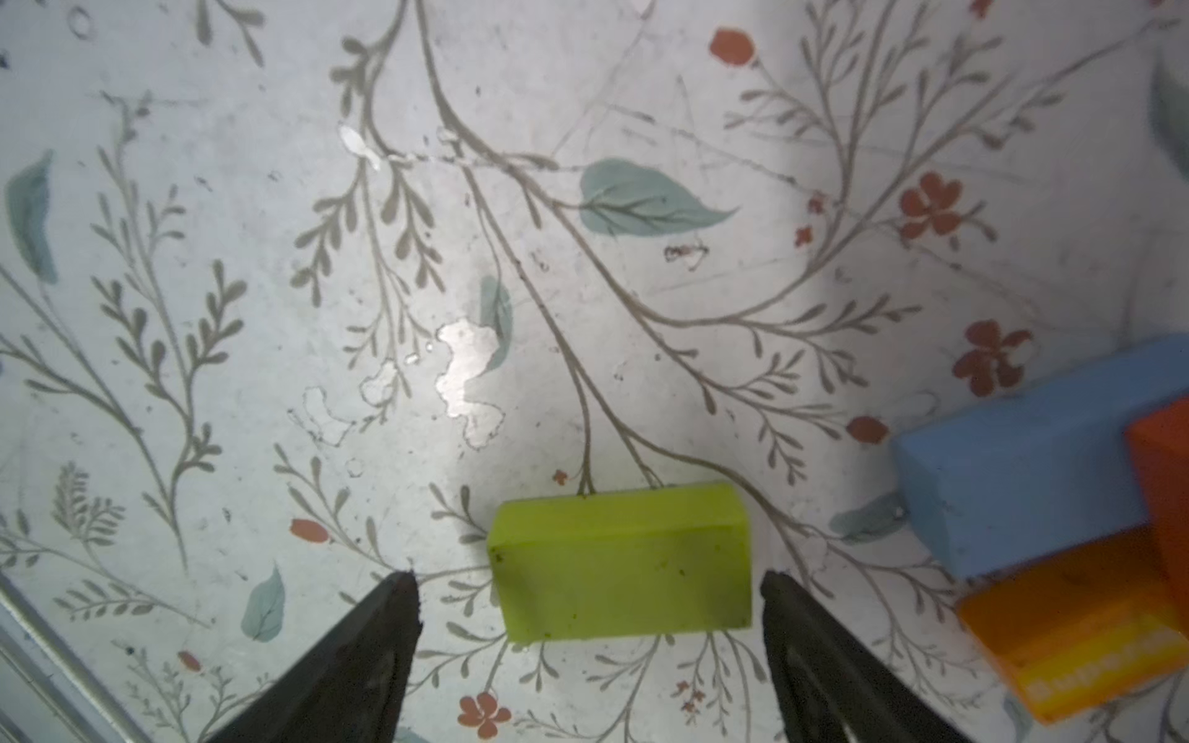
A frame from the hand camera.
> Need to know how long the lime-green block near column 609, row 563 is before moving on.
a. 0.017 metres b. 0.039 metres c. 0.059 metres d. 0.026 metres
c
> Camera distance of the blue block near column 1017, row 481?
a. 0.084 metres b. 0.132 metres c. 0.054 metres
a
